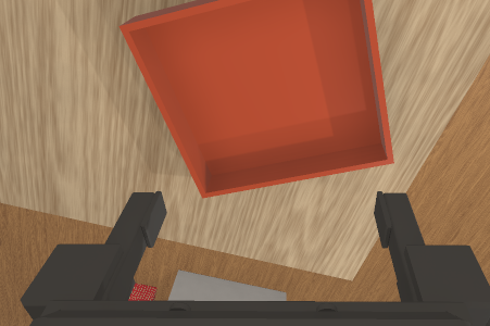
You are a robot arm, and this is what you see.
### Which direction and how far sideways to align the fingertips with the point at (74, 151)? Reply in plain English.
The side-to-side move that centers the gripper on the point at (74, 151) is 21.3 cm left.

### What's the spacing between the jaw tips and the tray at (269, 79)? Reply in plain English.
Distance from the fingertips to the tray: 19.5 cm.

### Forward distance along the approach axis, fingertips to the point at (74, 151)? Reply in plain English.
In the pointing direction, the distance still to close between the jaws and the point at (74, 151) is 19.2 cm.

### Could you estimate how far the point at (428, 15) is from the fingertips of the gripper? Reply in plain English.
Straight-line range from the fingertips to the point at (428, 15): 22.7 cm.

